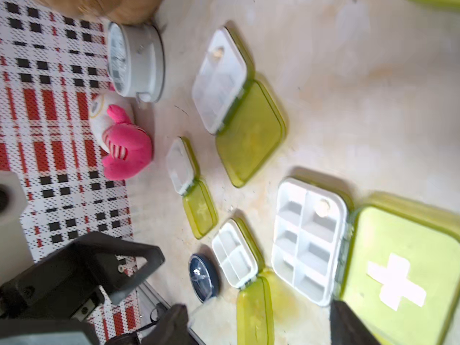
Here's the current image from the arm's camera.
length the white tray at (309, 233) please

91 mm

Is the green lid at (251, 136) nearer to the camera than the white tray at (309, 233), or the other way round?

the white tray

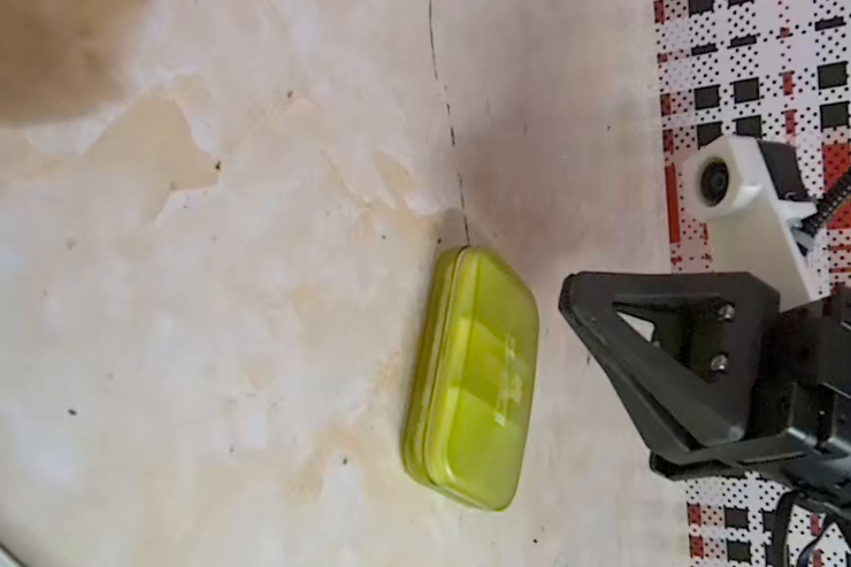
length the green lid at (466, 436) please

96 mm

